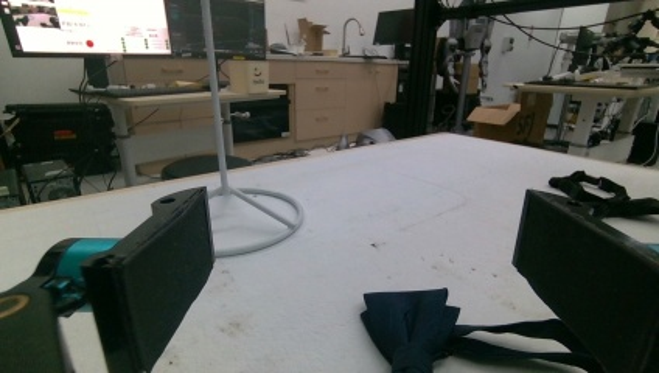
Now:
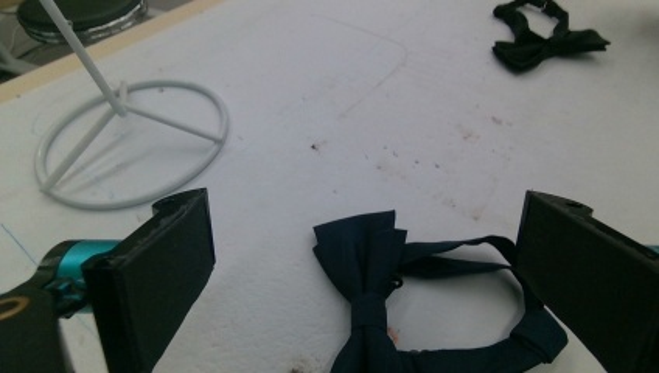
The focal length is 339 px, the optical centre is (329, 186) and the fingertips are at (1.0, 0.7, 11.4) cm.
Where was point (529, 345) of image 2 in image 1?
out of view
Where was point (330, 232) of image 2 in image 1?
[380, 299]
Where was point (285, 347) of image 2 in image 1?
out of view
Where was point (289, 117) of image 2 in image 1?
[355, 224]
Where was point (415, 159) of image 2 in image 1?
[472, 267]
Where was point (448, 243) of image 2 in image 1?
[502, 326]
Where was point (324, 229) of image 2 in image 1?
[374, 296]
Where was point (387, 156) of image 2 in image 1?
[443, 261]
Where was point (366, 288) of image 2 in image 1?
[411, 343]
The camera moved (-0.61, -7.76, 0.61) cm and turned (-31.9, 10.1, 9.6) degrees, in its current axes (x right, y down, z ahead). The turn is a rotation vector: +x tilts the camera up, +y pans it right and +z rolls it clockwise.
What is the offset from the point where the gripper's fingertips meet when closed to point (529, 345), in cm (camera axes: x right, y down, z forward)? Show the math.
Same point in image 1: out of view, so can't triangulate
Depth by eye ≈ 16.0 cm
Right of the camera = (x - centre x) × depth / focal length = (529 - 329) × 16.0 / 339 = 9.4 cm
Down from the camera = (y - centre y) × depth / focal length = (345 - 186) × 16.0 / 339 = 7.5 cm
From the fingertips = (right, down, depth) - fingertips = (9.4, 7.5, 16.0) - (1.0, 0.7, 11.4) = (8.4, 6.8, 4.6) cm
Is that point where the fingertips would close? no
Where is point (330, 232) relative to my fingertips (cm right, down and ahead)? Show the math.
Same point in image 1: (380, 299)
Lens distortion: small
Without the rotation = (380, 299) rotated by (31.9, -10.1, -9.6) degrees = (320, 100)
Disparity in y = 100 - 232 = -132 px
Pixels from centre = 100 - 186 = -86 px
Depth = (focal length × move down - pixels from centre × move ahead) / disparity = (339 × (-7.76) - (-86) × 0.61) / (-132) = (-2630.64 - (-52.46)) / (-132) = -2578.18 / (-132) = 19.5 cm
Right of the camera = (x - centre x) × depth / focal length = (330 - 329) × 19.5 / 339 = 0.1 cm
Down from the camera = (y - centre y) × depth / focal length = (232 - 186) × 19.5 / 339 = 2.6 cm
From the fingertips = (right, down, depth) - fingertips = (0.1, 2.6, 19.5) - (1.0, 0.7, 11.4) = (-0.9, 1.9, 8.1) cm
Is that point where the fingertips would close? no
